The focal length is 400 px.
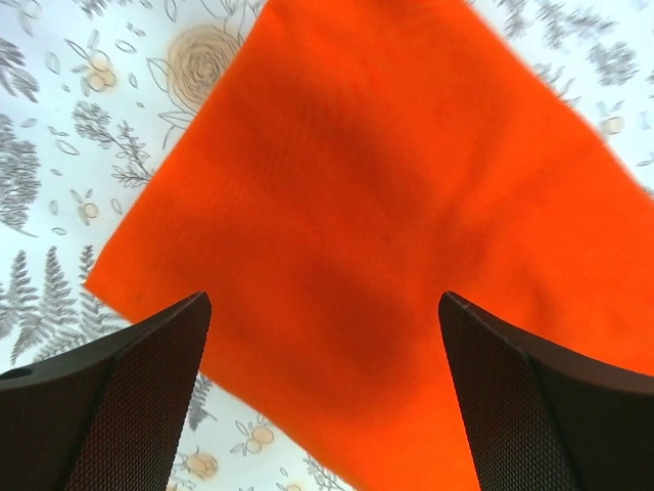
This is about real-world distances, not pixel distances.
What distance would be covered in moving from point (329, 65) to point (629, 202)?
0.141m

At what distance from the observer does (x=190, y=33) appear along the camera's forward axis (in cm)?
18.3

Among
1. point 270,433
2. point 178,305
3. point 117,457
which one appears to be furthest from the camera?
point 270,433

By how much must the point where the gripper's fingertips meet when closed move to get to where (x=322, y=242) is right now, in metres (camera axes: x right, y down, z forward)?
(-0.001, -0.022, 0.031)

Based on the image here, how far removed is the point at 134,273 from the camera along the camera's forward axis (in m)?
0.186

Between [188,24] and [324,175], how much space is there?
0.311 ft

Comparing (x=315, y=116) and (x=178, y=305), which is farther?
(x=315, y=116)

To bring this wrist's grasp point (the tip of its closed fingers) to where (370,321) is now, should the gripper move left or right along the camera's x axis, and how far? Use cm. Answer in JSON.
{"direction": "right", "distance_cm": 2.1}

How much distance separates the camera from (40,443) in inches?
2.47

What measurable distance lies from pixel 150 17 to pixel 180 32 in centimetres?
1.5

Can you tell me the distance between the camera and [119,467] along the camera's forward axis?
8.5 centimetres

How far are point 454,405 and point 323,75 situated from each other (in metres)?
0.166

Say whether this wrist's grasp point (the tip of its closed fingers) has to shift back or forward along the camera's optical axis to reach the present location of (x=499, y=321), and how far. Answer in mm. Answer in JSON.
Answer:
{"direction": "back", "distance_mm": 36}

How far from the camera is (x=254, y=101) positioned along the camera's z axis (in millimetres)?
168

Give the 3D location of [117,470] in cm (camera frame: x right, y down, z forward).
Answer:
(-4.5, 4.7, 8.4)

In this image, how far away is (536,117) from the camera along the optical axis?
0.538ft

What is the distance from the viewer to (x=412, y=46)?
0.533 feet

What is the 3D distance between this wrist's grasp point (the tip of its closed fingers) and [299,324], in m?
0.044

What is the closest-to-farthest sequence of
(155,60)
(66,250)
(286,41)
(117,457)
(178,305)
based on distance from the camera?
(117,457) < (178,305) < (286,41) < (155,60) < (66,250)

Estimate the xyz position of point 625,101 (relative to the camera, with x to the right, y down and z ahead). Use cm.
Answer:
(13.8, -6.9, 18.4)

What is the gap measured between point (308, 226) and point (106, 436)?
0.116 m

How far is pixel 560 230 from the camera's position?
0.576 ft

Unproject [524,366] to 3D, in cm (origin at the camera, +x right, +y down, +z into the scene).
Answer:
(4.2, 2.5, 8.5)

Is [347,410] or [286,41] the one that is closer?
[286,41]

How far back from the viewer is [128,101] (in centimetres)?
19.1

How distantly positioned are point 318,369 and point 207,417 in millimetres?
86
